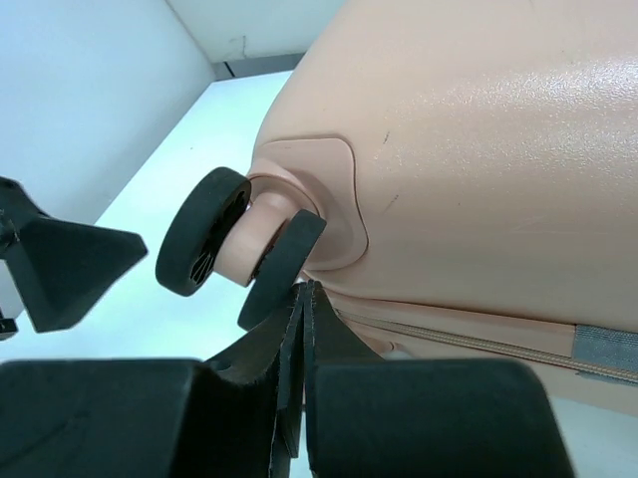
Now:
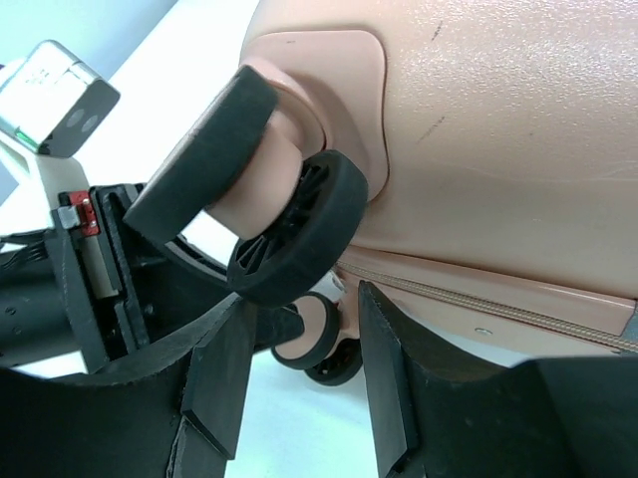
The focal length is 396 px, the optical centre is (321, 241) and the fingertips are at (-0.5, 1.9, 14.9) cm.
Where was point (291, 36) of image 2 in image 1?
[287, 143]
